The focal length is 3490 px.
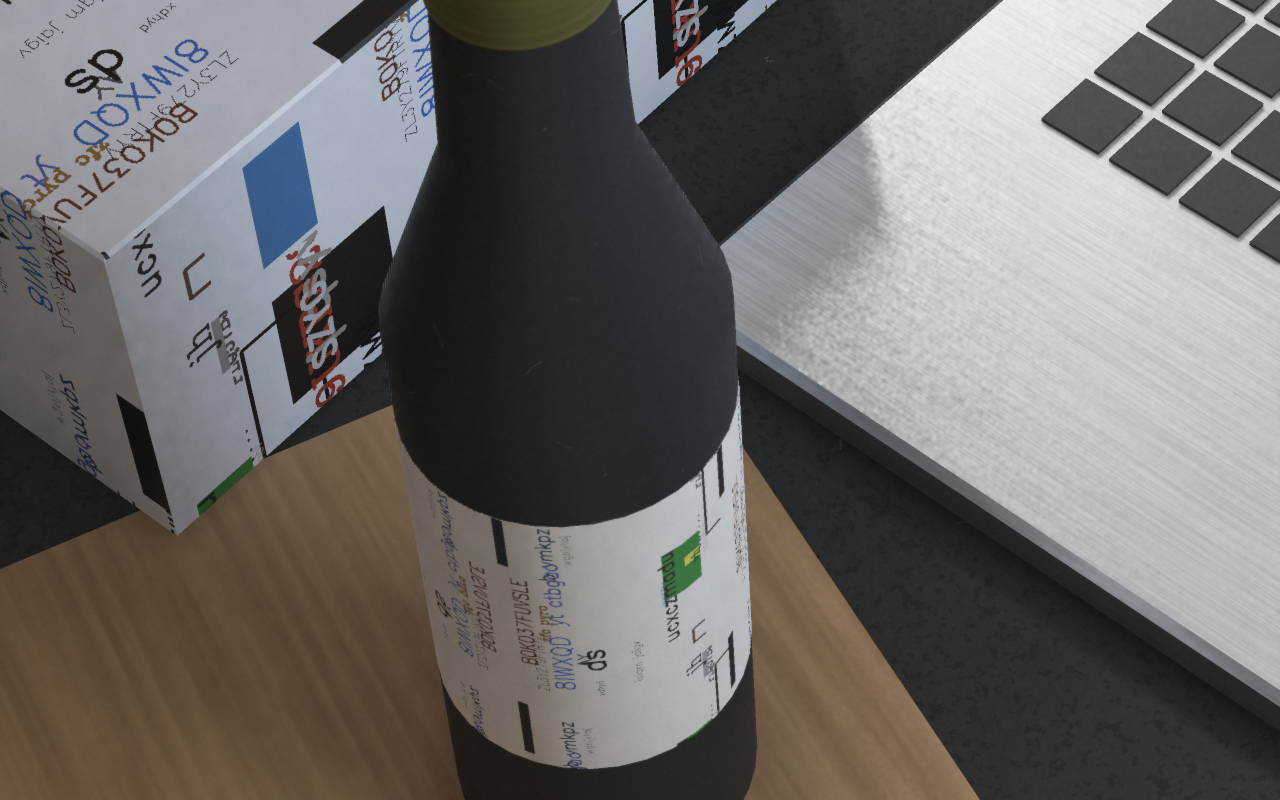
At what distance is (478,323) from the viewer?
1.838 ft

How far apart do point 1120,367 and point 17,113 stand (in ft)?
0.766

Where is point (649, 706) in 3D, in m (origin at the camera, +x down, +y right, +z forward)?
(0.056, 0.002, 0.633)

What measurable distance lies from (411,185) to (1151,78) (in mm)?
172

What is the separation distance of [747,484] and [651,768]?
10.1cm

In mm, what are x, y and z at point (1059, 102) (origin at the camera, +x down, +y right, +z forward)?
(-67, 94, 781)

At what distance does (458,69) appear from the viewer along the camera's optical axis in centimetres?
52.8

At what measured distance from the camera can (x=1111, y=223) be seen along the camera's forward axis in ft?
2.490

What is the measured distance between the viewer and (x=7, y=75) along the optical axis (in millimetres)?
696

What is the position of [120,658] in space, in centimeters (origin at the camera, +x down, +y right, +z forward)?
(5.3, -10.6, 71.6)

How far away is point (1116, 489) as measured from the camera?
71.4 cm

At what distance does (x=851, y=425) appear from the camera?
2.403 feet

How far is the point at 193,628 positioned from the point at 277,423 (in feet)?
0.165

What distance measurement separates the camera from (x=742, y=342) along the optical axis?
2.445ft

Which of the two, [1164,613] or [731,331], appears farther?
[1164,613]

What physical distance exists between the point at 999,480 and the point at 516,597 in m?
0.148

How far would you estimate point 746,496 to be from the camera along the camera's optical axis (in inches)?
28.85

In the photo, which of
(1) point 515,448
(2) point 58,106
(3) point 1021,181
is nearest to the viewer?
(1) point 515,448

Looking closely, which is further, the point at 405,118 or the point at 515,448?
the point at 405,118

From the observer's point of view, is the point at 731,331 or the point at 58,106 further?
the point at 58,106

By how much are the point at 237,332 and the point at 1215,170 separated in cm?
21.8

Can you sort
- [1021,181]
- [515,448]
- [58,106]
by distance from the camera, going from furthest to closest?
[1021,181] → [58,106] → [515,448]

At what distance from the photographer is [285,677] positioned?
2.331ft
